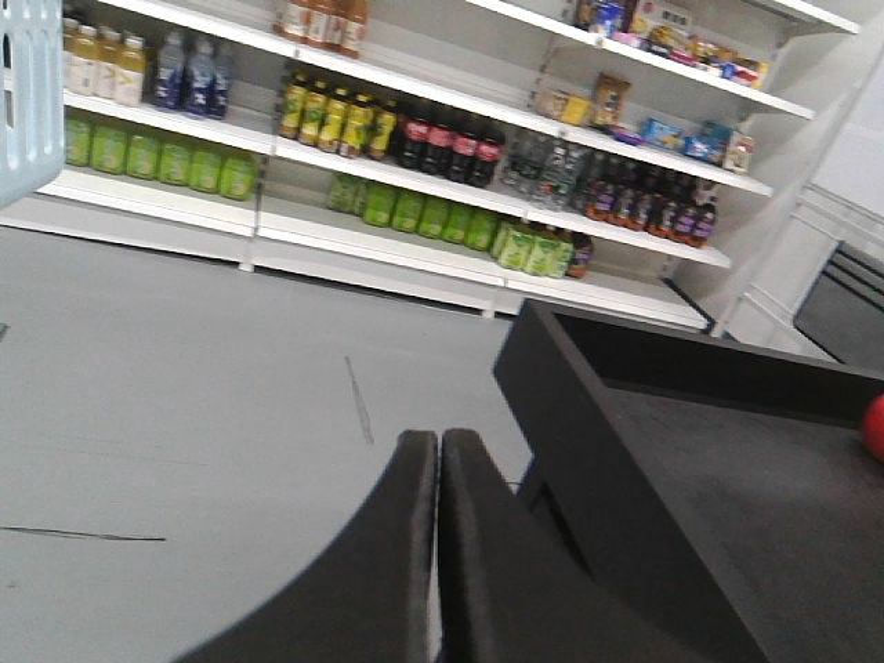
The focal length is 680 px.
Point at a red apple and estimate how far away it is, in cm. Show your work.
Position in the image: (873, 421)
Endpoints: (872, 399), (872, 455)
Size in the image = 455 - 399 = 56 px
True size ~ 6.8 cm
Distance from the camera = focal length * true size / size in the image = 680 * 6.8 / 56 = 82.6 cm
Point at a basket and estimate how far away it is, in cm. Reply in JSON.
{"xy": [32, 102], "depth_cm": 37.7}
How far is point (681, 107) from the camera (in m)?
2.82
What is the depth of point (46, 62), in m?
0.34
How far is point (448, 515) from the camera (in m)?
0.10
